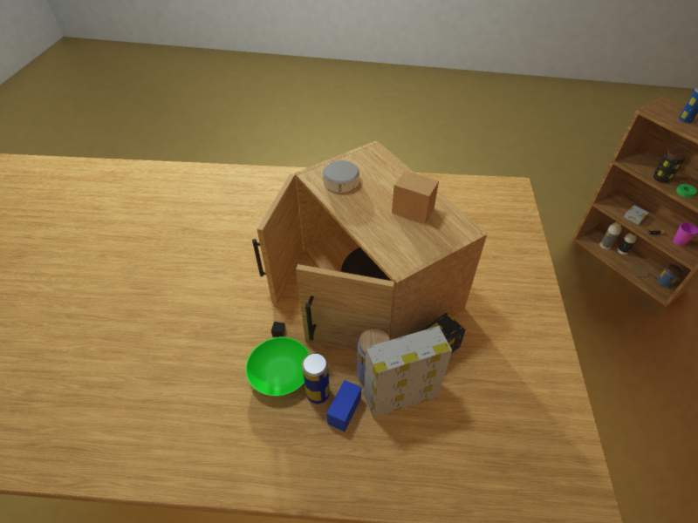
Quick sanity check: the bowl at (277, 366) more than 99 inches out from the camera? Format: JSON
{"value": false}

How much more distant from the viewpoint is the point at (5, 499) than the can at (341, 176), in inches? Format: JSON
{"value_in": 26.2}

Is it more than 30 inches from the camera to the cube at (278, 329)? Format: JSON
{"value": true}

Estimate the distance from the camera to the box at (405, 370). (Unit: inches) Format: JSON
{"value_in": 36.2}

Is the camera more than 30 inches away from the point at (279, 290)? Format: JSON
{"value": true}

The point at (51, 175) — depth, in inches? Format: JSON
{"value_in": 62.7}

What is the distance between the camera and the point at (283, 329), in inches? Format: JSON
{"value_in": 45.7}

